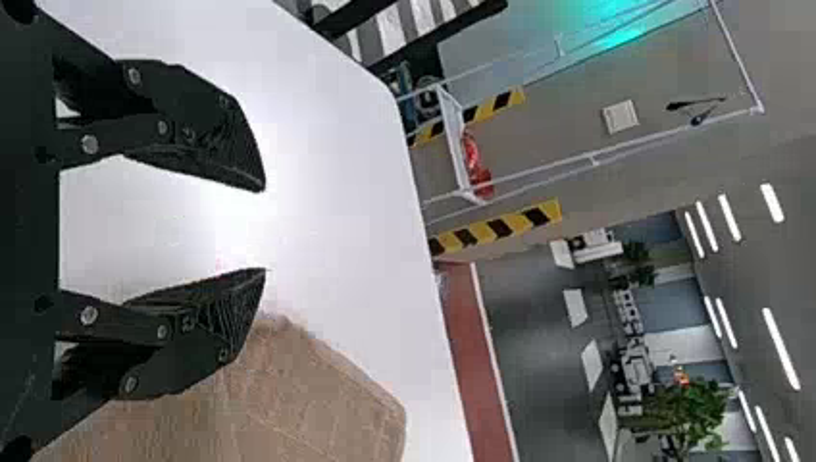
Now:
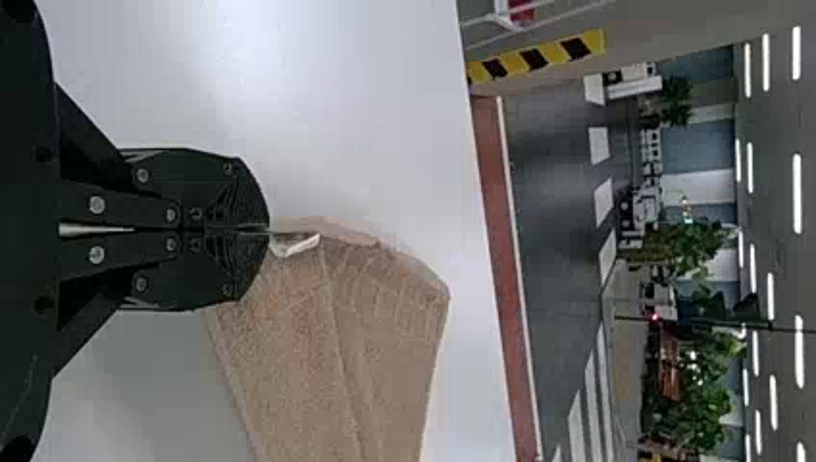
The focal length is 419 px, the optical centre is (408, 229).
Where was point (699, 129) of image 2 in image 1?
[667, 289]
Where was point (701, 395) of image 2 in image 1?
out of view
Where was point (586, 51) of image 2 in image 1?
[545, 218]
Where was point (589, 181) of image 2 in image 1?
[574, 344]
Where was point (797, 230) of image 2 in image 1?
[796, 386]
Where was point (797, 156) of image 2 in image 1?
[767, 310]
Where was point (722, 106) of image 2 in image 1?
[682, 266]
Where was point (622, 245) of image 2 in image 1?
[622, 412]
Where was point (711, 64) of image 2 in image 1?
[660, 230]
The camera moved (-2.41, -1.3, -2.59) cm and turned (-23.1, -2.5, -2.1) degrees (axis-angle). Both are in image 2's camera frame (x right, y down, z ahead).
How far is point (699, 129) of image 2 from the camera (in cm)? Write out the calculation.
Same point in image 1: (667, 289)
Lens distortion: small
Without the rotation = (667, 289) rotated by (23.1, 2.5, 2.1) degrees = (699, 127)
Shift in y = 127 - 129 = -2 px, too small to triangulate
Depth by eye ~ 1162.9 cm
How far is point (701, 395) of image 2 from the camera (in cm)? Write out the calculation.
Same point in image 1: out of view, so can't triangulate
Depth by eye ~ 844.7 cm
